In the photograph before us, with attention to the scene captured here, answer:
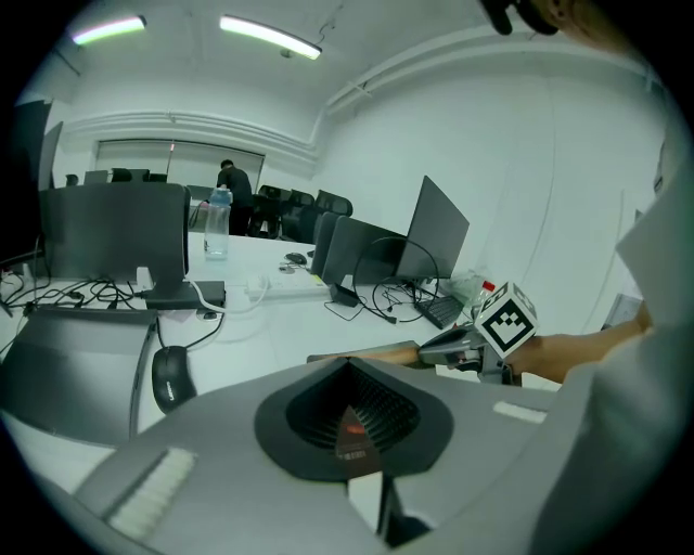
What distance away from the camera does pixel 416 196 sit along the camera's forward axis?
134.1cm

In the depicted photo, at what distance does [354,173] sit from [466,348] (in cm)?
240.9

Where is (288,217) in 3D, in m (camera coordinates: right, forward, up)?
(-0.639, 1.748, 0.675)

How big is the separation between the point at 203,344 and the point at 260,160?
3635mm

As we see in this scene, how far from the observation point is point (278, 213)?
2368 mm

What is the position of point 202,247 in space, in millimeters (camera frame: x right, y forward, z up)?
(-630, 580, 127)

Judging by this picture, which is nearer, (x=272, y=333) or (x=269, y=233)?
(x=272, y=333)

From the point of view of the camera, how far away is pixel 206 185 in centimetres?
228.5

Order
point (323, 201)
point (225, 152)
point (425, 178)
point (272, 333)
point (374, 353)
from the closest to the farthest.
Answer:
point (374, 353) → point (272, 333) → point (425, 178) → point (323, 201) → point (225, 152)

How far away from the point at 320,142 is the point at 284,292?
3477 millimetres

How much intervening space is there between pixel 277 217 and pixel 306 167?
148.9 cm

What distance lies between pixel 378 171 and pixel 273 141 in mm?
2054

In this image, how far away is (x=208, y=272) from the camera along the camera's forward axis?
1.423ft

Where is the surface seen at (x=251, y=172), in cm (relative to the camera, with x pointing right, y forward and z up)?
(-183.6, 261.6, 202.7)

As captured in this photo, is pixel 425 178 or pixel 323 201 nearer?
pixel 425 178

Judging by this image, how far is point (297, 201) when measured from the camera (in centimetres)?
177.5

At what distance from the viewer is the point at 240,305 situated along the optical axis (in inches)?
14.06

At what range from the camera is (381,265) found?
0.656 meters

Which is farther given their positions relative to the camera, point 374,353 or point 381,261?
point 381,261

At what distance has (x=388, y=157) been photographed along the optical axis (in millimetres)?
1579

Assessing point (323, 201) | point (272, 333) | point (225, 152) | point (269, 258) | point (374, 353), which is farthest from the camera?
point (225, 152)

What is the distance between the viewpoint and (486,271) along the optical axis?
91.0 cm

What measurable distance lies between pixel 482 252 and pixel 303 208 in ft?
4.371
